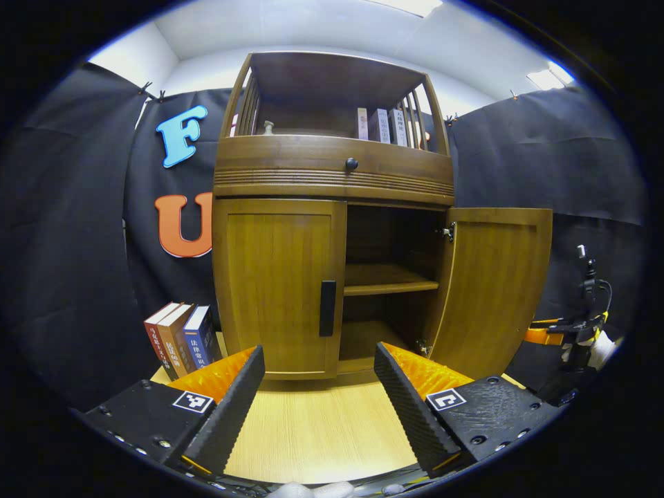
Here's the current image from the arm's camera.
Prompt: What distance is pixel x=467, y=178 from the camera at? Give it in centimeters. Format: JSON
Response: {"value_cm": 99.6}

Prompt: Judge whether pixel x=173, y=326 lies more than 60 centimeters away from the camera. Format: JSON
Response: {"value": false}

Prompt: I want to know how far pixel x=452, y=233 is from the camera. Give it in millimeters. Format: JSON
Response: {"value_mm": 460}

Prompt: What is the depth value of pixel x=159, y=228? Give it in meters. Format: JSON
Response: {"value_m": 0.705}

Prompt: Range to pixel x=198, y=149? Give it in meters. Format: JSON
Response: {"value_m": 0.709}

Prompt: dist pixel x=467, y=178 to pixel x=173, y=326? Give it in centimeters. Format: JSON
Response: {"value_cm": 142.8}

